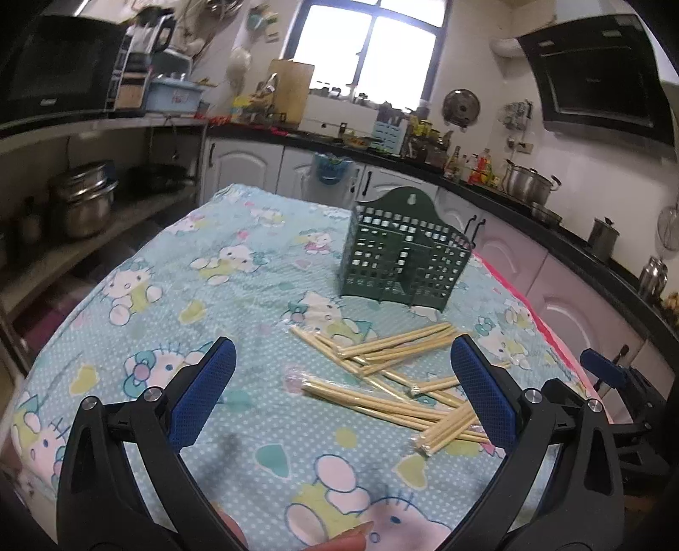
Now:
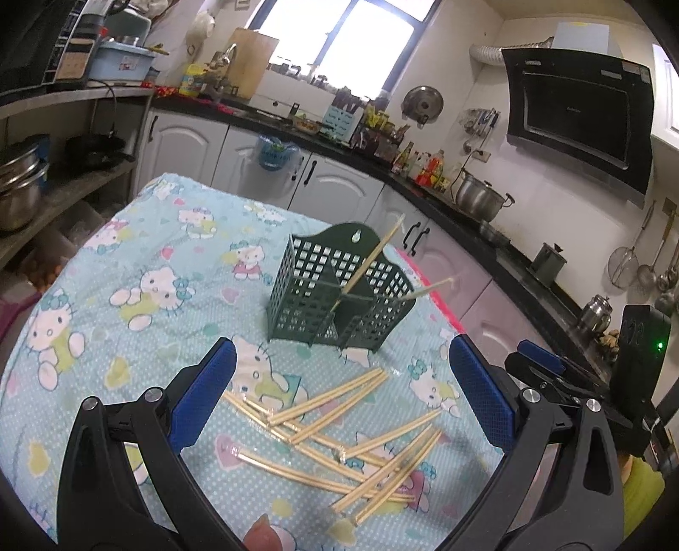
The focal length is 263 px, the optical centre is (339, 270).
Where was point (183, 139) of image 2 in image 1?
[242, 162]
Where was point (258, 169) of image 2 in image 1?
[318, 184]
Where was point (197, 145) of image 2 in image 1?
[257, 167]
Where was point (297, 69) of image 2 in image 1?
[338, 90]
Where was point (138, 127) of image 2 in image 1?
[198, 154]
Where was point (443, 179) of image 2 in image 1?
[493, 177]
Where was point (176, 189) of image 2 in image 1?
[245, 194]
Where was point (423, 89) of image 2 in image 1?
[458, 93]
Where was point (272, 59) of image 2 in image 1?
[312, 85]
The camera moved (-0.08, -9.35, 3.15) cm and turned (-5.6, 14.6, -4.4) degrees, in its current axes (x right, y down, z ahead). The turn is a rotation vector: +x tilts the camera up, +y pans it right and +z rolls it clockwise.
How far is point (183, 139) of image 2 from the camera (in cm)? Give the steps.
In image 1: (242, 162)
Lens distortion: too large to triangulate
Depth by eye ~ 92.2 cm
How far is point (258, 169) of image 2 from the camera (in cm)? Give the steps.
In image 1: (318, 184)
Lens distortion: too large to triangulate
Depth by eye ~ 110.4 cm
